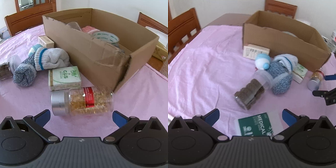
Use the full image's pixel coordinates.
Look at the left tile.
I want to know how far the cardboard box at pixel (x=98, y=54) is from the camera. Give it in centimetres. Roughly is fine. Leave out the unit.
13

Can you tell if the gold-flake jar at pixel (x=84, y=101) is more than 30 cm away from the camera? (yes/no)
no

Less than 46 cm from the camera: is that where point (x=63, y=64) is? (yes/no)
yes

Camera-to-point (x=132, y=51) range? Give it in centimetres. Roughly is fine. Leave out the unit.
29

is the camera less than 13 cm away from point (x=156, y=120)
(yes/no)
yes

